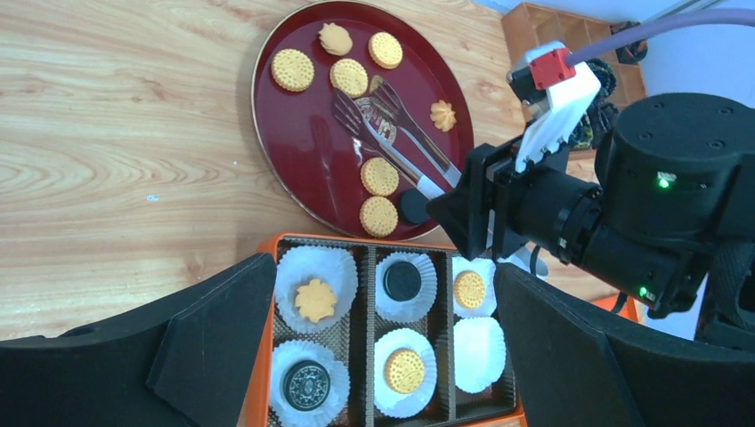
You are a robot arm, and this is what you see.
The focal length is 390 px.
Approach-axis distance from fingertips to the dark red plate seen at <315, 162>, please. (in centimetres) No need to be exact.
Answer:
24 cm
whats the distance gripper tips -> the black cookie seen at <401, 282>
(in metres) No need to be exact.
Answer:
0.31 m
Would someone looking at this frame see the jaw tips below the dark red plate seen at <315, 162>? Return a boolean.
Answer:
true
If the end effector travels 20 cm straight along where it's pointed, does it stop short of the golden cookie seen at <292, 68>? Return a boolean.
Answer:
true
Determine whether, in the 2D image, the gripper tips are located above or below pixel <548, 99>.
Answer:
below
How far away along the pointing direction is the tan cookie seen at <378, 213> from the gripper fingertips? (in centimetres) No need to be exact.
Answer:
21 cm
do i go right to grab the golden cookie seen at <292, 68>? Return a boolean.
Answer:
false
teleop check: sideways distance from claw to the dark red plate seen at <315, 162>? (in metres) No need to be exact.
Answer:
left: 0.08 m
